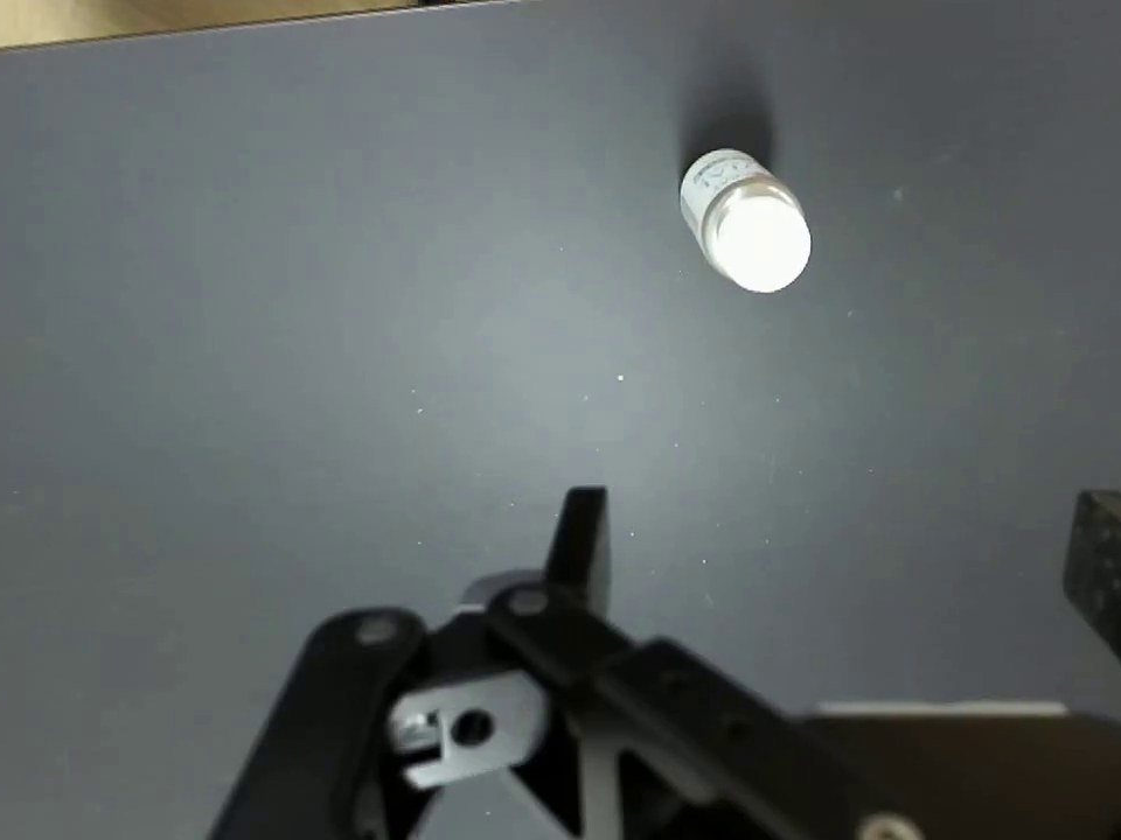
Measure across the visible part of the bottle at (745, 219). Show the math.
Actual size ≈ 4.8 cm
Endpoints: (708, 257), (782, 183)
Size in the image = √((782 − 708)² + (257 − 183)²) = 105 px
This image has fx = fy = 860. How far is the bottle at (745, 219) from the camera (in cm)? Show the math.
Depth = focal length × actual size ÷ size in the image = 860 × 4.8 ÷ 105 = 39.3 cm
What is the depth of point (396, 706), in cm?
9.8
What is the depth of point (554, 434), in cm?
53.1
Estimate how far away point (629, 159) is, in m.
0.460
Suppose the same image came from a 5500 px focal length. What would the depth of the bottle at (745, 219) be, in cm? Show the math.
Depth = focal length × actual size ÷ size in the image = 5500 × 4.8 ÷ 105 = 251.4 cm
